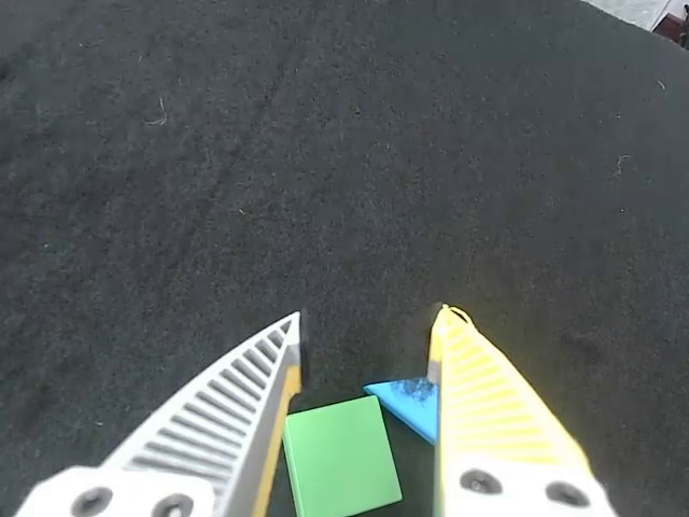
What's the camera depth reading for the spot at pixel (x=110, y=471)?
7.4cm
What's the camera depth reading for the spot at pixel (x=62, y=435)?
15.6cm
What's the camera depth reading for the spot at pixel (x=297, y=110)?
22.2cm
